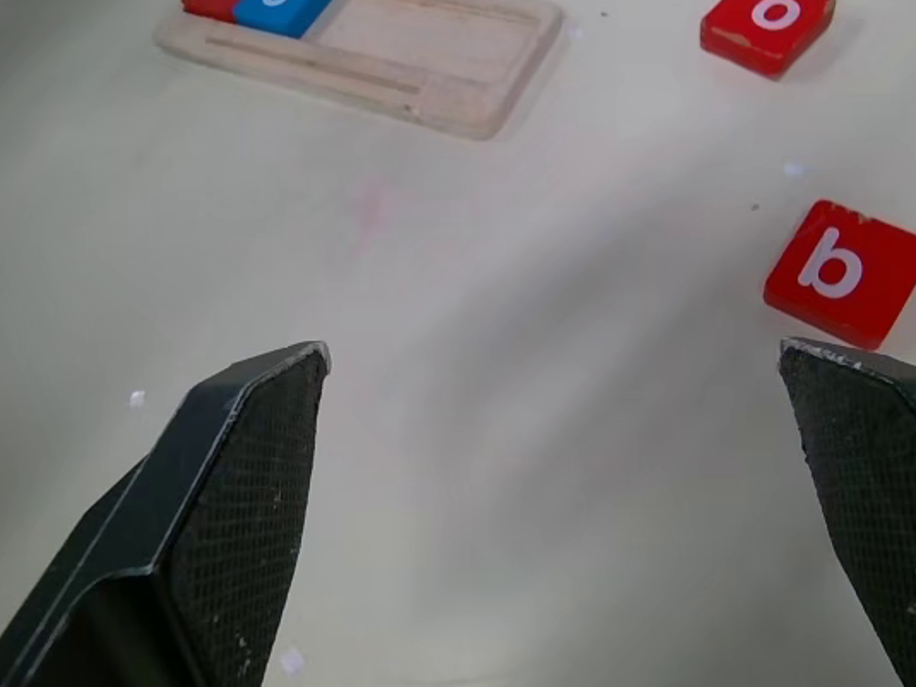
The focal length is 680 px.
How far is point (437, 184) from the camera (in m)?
0.217
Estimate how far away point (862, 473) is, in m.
0.080
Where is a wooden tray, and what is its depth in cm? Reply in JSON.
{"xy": [440, 55], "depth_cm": 24.0}
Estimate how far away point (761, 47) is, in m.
0.200
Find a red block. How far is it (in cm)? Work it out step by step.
Pixel: (846, 273)
Edge pixels: (790, 244), (906, 299)
Span in the image = sqrt((906 - 790)^2 + (299 - 244)^2) = 128 px
True span: about 2.9 cm
Depth = focal length * true span / span in the image = 680 * 2.9 / 128 = 15.4 cm
